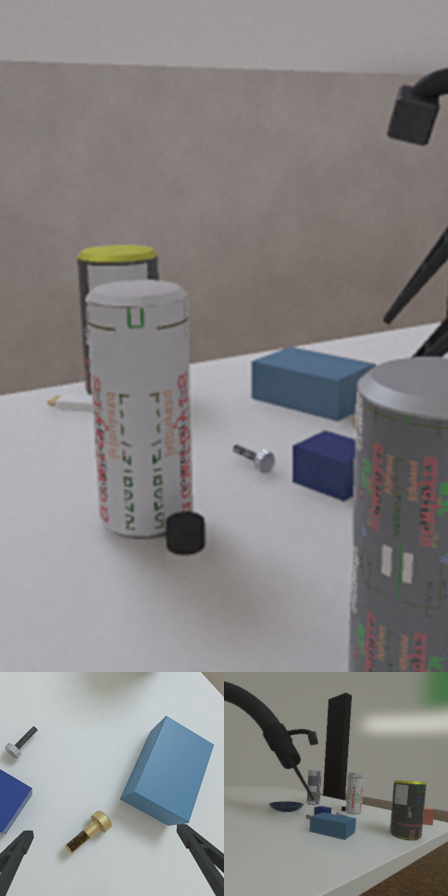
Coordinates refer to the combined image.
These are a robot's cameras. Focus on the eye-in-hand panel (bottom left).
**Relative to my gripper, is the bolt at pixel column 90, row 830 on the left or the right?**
left

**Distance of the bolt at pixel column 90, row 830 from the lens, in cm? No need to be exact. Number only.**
19

